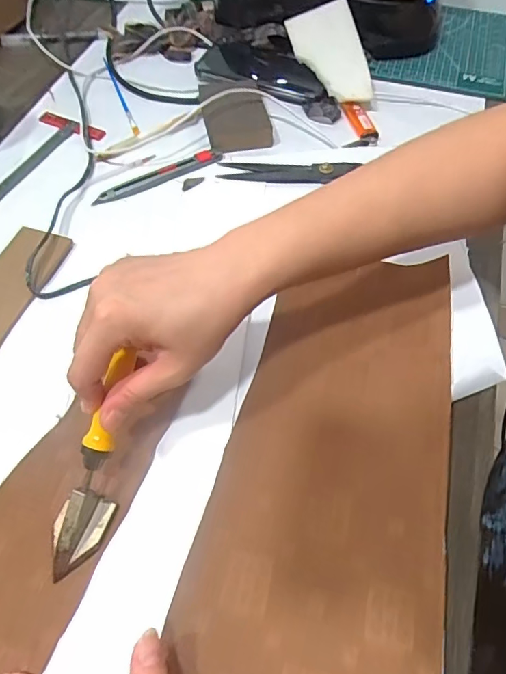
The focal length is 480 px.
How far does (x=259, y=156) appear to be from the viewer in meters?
0.564

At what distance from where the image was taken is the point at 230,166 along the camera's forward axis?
547 mm

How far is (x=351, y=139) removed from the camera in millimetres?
579

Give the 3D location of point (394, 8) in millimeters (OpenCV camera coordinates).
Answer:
(197, -458, 673)

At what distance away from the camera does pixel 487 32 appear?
772mm

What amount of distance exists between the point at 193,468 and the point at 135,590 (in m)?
0.086

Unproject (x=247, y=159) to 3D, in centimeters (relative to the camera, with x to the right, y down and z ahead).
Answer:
(-0.6, -20.5, 55.9)

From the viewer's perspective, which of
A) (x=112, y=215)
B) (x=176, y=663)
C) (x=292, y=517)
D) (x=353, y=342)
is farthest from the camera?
(x=112, y=215)

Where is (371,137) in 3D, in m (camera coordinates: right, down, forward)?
(0.141, -0.236, 0.572)

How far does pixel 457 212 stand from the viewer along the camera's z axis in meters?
0.317

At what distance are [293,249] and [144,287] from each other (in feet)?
0.306

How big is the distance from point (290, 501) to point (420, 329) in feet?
0.600

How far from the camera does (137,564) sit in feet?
1.057

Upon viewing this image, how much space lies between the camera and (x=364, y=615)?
30.4 centimetres

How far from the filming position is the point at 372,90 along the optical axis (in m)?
0.615

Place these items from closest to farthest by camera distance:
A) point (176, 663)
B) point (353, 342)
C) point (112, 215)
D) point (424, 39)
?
point (176, 663) < point (353, 342) < point (112, 215) < point (424, 39)

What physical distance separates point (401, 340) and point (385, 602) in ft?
0.656

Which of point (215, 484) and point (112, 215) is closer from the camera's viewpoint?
point (215, 484)

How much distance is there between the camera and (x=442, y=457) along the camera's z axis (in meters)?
0.352

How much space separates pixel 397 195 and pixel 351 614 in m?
0.266

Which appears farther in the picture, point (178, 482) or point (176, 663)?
point (178, 482)

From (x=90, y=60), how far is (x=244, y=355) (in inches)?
20.66

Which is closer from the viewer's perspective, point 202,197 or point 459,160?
point 459,160
